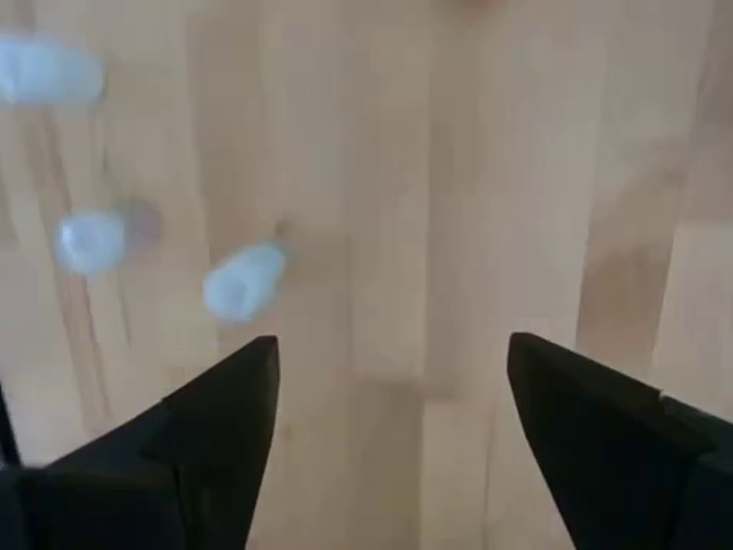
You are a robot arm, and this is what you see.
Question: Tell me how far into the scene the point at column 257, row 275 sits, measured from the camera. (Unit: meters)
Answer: About 0.264 m

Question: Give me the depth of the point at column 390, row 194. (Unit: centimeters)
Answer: About 29.9 cm

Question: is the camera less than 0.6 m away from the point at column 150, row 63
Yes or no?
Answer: Yes

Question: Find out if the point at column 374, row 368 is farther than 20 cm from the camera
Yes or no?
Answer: Yes

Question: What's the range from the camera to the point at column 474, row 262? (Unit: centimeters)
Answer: About 30.5 cm

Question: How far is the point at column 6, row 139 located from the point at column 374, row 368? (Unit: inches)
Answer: About 11.4 in

